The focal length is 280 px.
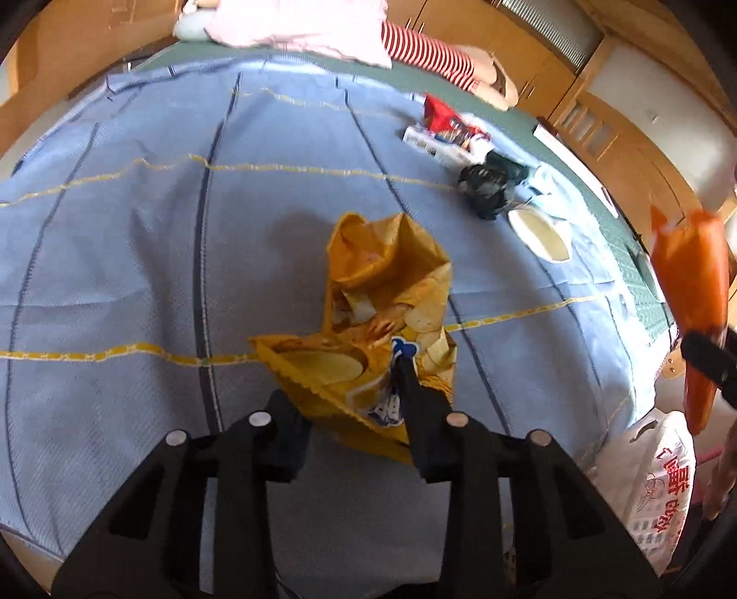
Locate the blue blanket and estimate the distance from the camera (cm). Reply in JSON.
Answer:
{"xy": [138, 231], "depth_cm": 14.2}

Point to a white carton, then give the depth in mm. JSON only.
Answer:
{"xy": [433, 145], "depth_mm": 294}

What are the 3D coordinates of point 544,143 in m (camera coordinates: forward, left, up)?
(0.790, -0.713, 0.583)

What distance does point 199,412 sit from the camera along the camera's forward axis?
11.1 centimetres

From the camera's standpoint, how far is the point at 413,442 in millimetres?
73

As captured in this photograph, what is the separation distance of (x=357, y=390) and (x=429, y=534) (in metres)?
0.110

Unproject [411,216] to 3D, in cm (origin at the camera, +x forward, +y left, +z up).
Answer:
(23.4, -4.6, 6.9)

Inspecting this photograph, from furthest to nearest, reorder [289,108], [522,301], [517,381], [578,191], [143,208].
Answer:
1. [578,191]
2. [289,108]
3. [522,301]
4. [517,381]
5. [143,208]

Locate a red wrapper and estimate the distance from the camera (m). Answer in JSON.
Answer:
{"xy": [438, 113], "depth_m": 0.282}

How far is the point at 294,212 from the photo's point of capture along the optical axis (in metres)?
0.192

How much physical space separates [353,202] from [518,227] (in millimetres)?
202

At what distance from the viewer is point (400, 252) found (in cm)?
13.3

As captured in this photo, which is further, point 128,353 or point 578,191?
point 578,191

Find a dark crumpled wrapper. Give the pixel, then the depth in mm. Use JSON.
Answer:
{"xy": [484, 187], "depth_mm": 253}

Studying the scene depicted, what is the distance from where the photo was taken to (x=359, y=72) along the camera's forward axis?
1.529 ft

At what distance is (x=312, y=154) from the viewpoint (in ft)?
0.775

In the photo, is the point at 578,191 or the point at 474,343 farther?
the point at 578,191

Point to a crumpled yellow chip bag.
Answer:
(383,295)

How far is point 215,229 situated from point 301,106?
0.223 m

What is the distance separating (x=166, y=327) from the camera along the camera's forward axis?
0.407ft

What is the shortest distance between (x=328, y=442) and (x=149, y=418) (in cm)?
9.0

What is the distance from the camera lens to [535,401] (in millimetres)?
177
